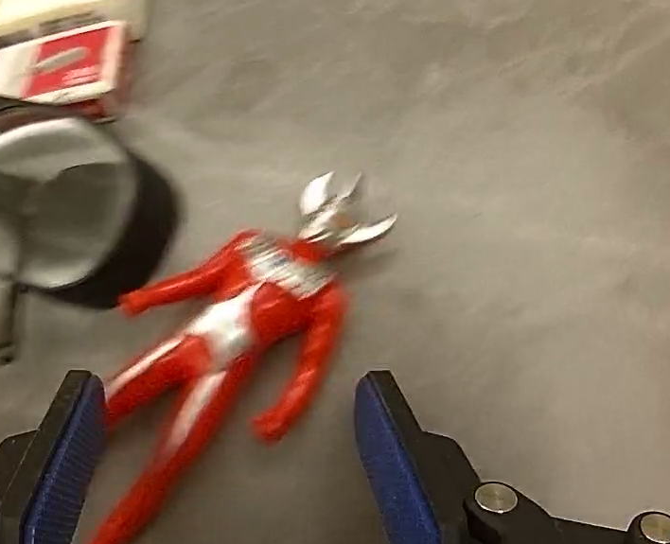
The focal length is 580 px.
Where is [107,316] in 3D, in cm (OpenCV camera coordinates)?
(-6.0, 1.2, 14.8)

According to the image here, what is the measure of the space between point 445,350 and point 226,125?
0.309 feet

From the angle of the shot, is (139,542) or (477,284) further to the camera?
(477,284)

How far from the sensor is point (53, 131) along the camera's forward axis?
148mm

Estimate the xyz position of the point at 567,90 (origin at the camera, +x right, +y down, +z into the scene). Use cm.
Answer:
(7.6, -5.5, 16.9)

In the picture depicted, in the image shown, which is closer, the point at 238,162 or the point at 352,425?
the point at 352,425

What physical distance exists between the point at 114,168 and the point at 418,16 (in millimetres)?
116

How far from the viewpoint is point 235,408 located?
0.443 feet

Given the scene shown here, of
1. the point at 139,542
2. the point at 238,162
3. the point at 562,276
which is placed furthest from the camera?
the point at 238,162

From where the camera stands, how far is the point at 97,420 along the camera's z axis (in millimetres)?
109

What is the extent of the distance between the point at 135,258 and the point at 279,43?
92 millimetres

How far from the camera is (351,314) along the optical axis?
14.4 centimetres

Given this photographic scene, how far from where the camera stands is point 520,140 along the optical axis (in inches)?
6.40

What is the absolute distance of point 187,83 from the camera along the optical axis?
0.184m

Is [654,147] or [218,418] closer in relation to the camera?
[218,418]

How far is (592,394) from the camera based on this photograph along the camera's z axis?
12.9 centimetres

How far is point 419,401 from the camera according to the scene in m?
0.133

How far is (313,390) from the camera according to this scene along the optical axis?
5.21 inches

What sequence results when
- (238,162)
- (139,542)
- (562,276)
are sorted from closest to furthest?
(139,542), (562,276), (238,162)

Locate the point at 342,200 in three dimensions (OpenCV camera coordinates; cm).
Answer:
(0.2, -1.9, 15.6)

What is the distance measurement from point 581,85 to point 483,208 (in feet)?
0.199

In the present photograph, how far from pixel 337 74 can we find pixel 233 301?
0.289ft

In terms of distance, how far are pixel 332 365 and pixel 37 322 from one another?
83mm
